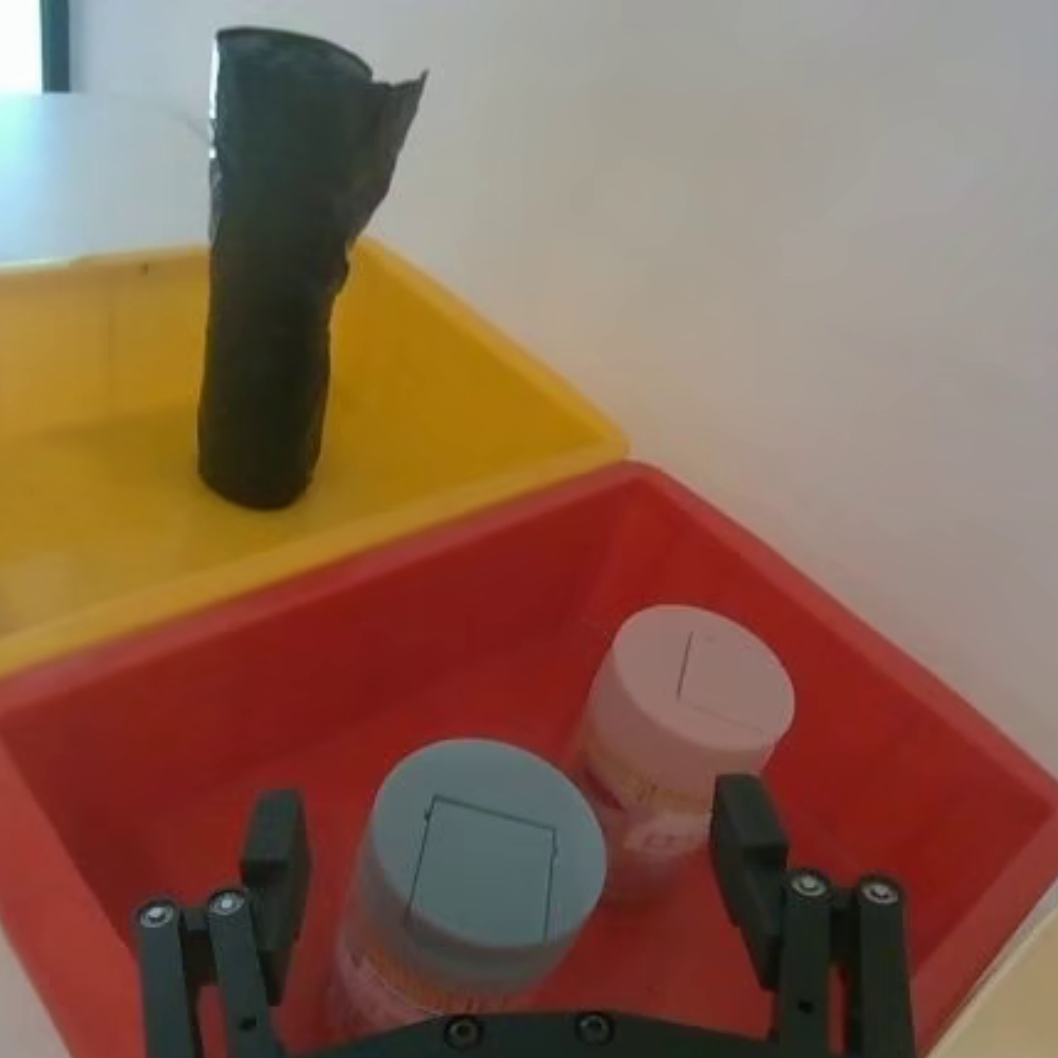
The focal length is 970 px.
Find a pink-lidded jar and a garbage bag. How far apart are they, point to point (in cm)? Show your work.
Pink-lidded jar: at (681, 721), depth ~ 23.3 cm
Garbage bag: at (287, 257), depth ~ 30.6 cm
Difference across the image ~ 17.5 cm
Depth difference = 30.6 - 23.3 = 7.3 cm
Total distance = sqrt(difference across the image**2 + depth difference**2) = sqrt(17.5**2 + 7.3**2) = 19.0 cm
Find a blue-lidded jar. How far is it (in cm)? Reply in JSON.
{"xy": [472, 876], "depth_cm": 18.5}
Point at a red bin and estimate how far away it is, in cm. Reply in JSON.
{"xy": [166, 743], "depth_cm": 24.9}
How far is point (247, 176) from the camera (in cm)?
28.9
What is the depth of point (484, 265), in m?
0.455
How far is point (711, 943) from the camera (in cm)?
27.8
